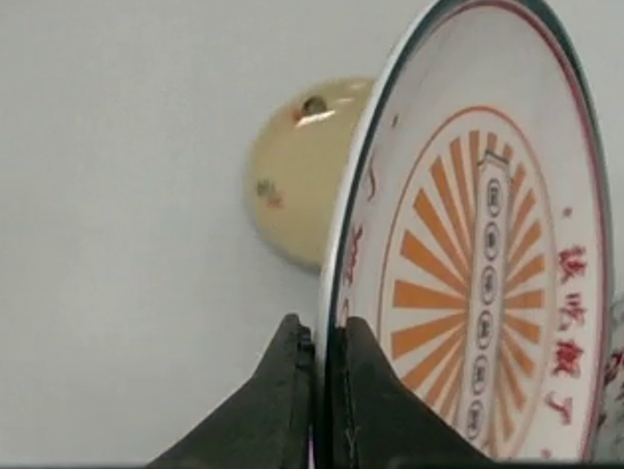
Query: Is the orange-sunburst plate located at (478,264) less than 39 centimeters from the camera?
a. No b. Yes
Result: b
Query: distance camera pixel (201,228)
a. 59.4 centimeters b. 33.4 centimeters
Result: a
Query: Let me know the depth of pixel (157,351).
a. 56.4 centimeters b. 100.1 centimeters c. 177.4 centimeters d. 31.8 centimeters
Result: a
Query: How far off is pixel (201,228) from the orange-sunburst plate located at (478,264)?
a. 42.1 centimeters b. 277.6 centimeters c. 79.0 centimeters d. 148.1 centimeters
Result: a
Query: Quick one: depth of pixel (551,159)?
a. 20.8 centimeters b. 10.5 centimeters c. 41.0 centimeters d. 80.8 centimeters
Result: a
